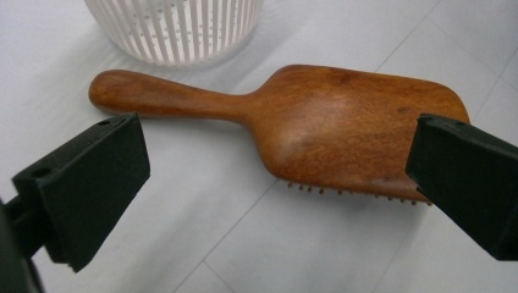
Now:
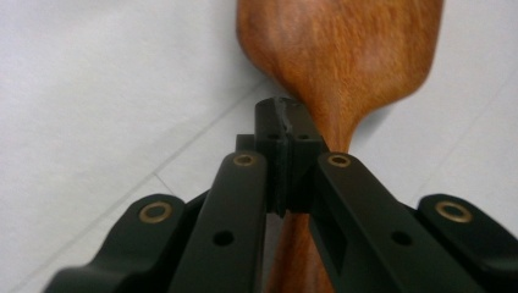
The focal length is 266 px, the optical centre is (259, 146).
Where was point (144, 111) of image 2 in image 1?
[195, 215]
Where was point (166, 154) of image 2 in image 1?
[211, 245]
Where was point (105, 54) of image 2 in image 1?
[167, 177]
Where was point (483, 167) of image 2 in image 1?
[443, 233]
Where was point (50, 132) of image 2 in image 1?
[134, 236]
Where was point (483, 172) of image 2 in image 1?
[444, 237]
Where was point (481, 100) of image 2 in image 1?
hidden
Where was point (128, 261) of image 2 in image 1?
on the gripper
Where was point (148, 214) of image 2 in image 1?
on the gripper
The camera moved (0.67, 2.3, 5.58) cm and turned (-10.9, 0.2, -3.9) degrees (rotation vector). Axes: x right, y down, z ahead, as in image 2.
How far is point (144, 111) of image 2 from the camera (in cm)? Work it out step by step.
Same point in image 1: (195, 215)
Lens distortion: small
Without the rotation = (195, 215) rotated by (10.9, -0.2, 3.9) degrees = (193, 159)
Parallax in x = 193 - 144 = 49 px
Pixels from centre = 193 - 259 = -66 px
Depth = (focal length * move right - pixels from centre * move ahead) / parallax = (266 * 0.67 - (-66) * 5.58) / 49 = (178.22 - (-368.28)) / 49 = 546.5 / 49 = 11.2 cm
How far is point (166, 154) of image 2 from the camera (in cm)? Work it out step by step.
Same point in image 1: (211, 245)
Lens distortion: small
Without the rotation = (211, 245) rotated by (10.9, -0.2, 3.9) degrees = (208, 187)
Parallax in x = 208 - 166 = 42 px
Pixels from centre = 208 - 259 = -51 px
Depth = (focal length * move right - pixels from centre * move ahead) / parallax = (266 * 0.67 - (-51) * 5.58) / 42 = (178.22 - (-284.58)) / 42 = 462.8 / 42 = 11.0 cm
